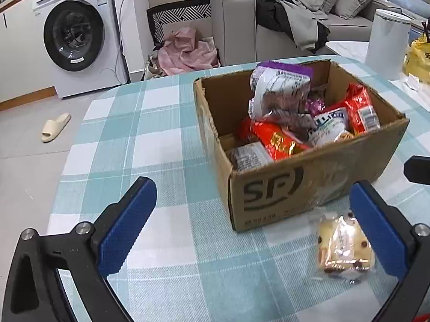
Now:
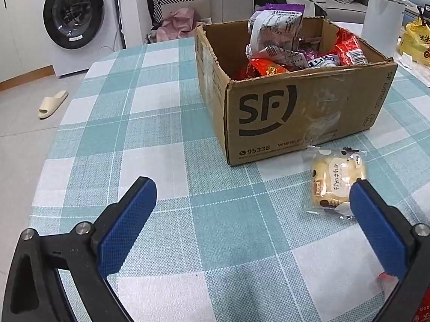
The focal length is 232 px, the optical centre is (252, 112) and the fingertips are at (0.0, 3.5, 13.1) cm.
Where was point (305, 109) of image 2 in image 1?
[312, 182]
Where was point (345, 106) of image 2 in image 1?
[353, 169]
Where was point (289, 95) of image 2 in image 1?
[296, 175]
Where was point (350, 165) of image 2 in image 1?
[355, 230]
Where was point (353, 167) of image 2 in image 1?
[358, 232]
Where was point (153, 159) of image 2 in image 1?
[157, 222]
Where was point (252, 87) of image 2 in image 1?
[257, 175]
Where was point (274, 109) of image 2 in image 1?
[280, 187]
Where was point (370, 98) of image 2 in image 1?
[379, 156]
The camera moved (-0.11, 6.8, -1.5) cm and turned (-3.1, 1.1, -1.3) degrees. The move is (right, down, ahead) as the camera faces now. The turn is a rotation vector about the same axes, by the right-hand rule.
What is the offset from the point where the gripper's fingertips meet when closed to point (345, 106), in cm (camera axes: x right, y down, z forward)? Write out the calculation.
Match in image 1: (353, 169)
Lens distortion: too large to triangulate
Depth by eye: about 28.3 cm
Right of the camera: about 12.1 cm
Down from the camera: about -0.7 cm
Offset = (right, down, depth) - fingertips = (12.1, -0.7, 28.3) - (0.0, 3.5, 13.1) = (12.1, -4.2, 15.2) cm
Between the fingers? no
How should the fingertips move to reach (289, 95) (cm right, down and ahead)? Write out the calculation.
Match in image 1: (296, 175)
Lens distortion: small
With the camera's turn undone = (296, 175) rotated by (3.1, -1.1, 1.3) degrees = (290, 162)
Disparity in y = 162 - 95 = 67 px
Pixels from centre = 162 - 112 = 50 px
Depth = (focal length * move down - pixels from centre * move ahead) / disparity = (232 * 6.8 - 50 * (-1.5)) / 67 = (1577.6 - (-75)) / 67 = 1652.6 / 67 = 24.7 cm
Right of the camera = (x - centre x) * depth / focal length = (289 - 252) * 24.7 / 232 = 3.9 cm
Down from the camera = (y - centre y) * depth / focal length = (95 - 112) * 24.7 / 232 = -1.8 cm
Offset = (right, down, depth) - fingertips = (3.9, -1.8, 24.7) - (0.0, 3.5, 13.1) = (3.9, -5.3, 11.6) cm
Between the fingers? no
